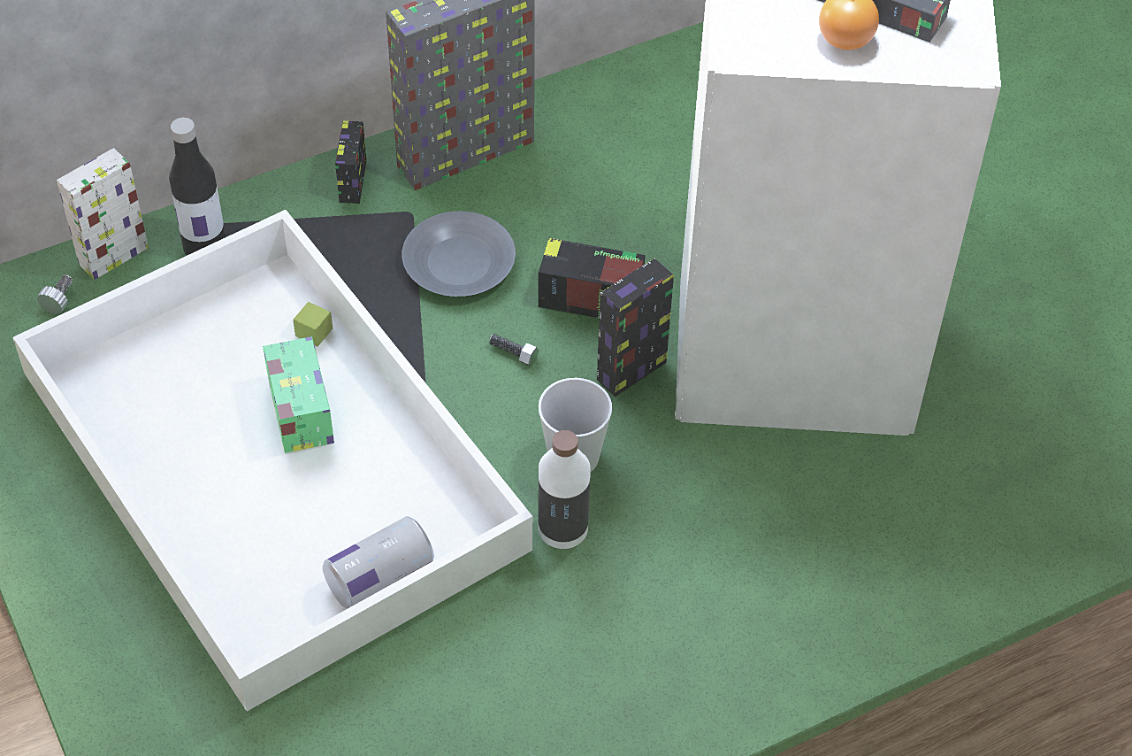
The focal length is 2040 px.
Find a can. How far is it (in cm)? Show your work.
Location: (378, 561)
Opposite edges: (330, 587), (425, 535)
Apparent size = √((425 − 330)² + (587 − 535)²) = 108 px
Real size ≈ 12.9 cm
Distance = focal length × real size / apparent size = 2040 × 12.9 / 108 = 243.7 cm
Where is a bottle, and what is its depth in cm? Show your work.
Location: (563, 492)
Opposite edges: (539, 489), (589, 489)
Apparent size = 589 − 539 = 50 px
Real size ≈ 6.0 cm
Distance = focal length × real size / apparent size = 2040 × 6.0 / 50 = 244.8 cm
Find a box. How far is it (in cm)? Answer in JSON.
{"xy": [634, 327], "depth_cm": 257.8}
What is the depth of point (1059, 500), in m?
2.574
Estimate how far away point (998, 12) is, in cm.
313.1
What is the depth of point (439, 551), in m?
2.509
